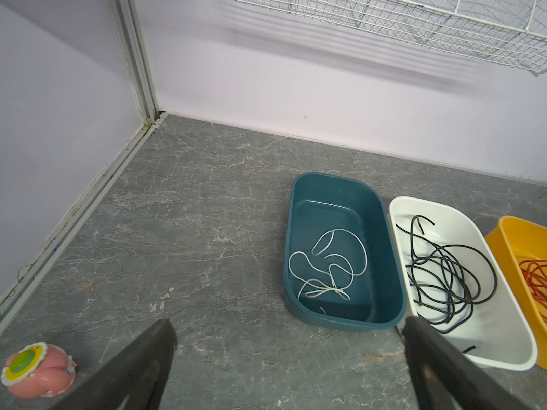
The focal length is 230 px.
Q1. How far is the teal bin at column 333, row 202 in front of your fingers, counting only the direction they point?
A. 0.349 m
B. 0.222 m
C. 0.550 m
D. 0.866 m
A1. A

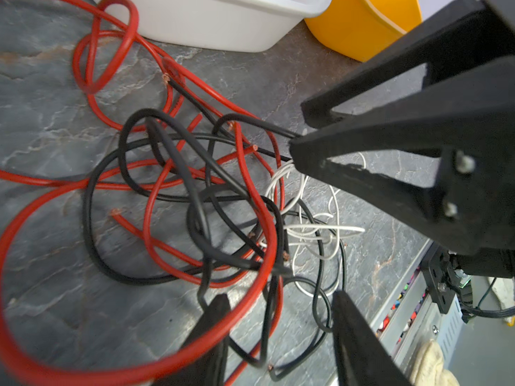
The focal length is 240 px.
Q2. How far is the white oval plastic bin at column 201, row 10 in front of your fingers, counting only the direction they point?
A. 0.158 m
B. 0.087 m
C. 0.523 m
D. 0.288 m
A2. B

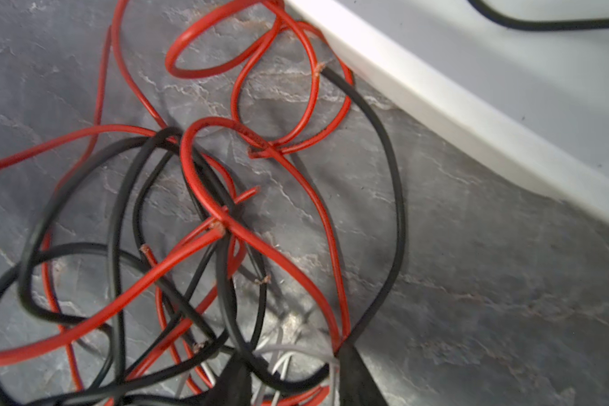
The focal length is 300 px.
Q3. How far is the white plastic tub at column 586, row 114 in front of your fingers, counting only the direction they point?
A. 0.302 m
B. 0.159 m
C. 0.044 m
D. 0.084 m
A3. C

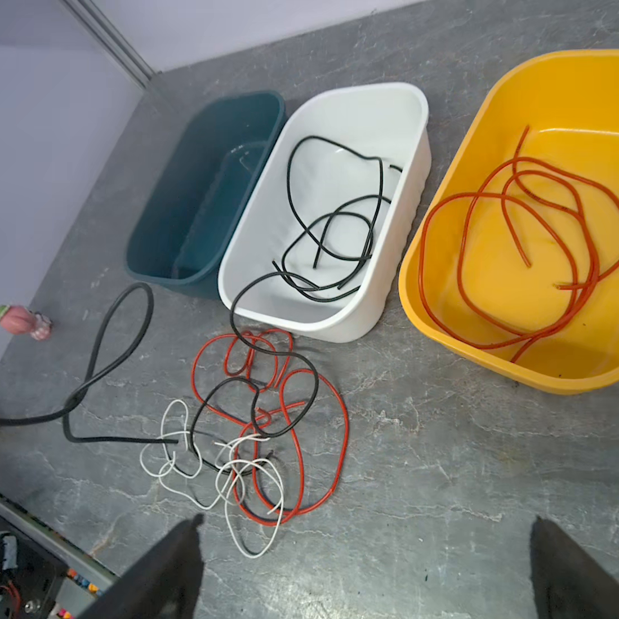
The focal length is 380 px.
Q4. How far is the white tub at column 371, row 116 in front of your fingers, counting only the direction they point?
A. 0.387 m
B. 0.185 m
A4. A

